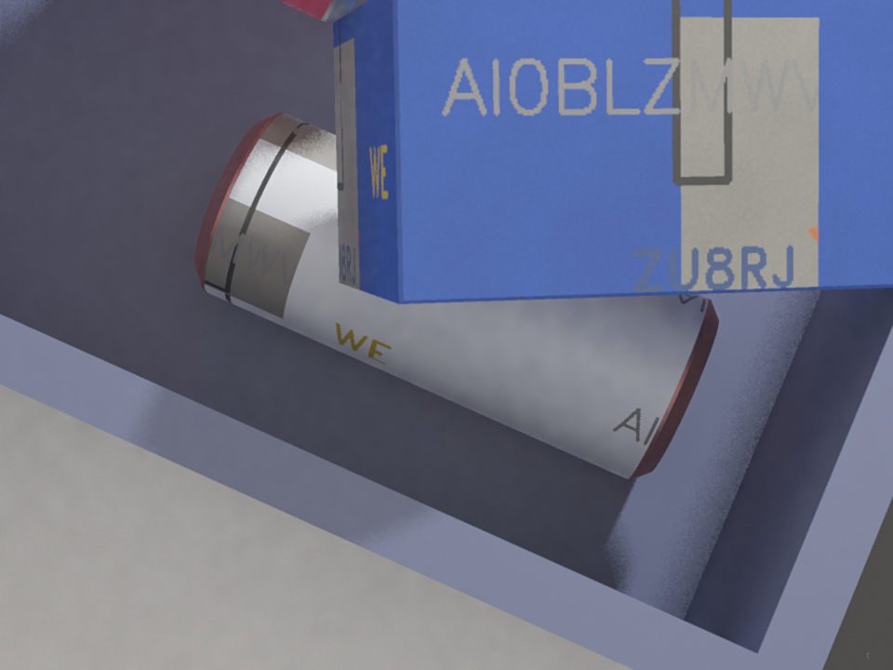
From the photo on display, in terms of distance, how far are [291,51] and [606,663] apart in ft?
0.650

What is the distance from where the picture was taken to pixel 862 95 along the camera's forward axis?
350 mm

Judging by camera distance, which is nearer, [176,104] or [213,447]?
[213,447]

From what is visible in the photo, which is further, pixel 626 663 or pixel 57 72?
pixel 57 72

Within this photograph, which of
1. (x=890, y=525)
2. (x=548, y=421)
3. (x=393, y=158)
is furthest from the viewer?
(x=890, y=525)

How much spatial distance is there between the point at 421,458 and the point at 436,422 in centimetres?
1.1

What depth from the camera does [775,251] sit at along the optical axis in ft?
1.143

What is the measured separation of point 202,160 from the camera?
1.579 feet

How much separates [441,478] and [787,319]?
0.109m

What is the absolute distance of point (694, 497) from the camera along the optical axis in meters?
0.468

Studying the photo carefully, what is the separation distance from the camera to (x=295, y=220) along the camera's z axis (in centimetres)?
42.5

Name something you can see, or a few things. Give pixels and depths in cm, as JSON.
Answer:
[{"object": "can", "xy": [467, 355], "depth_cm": 42.6}]

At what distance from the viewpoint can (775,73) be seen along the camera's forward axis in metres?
0.345

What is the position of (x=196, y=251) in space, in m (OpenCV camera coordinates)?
(-0.066, -0.022, 0.438)

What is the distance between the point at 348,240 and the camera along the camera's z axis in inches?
15.41

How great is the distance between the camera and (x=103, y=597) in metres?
0.469

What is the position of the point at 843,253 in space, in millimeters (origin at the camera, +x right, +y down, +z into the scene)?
(84, -17, 352)

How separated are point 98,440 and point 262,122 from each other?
107mm
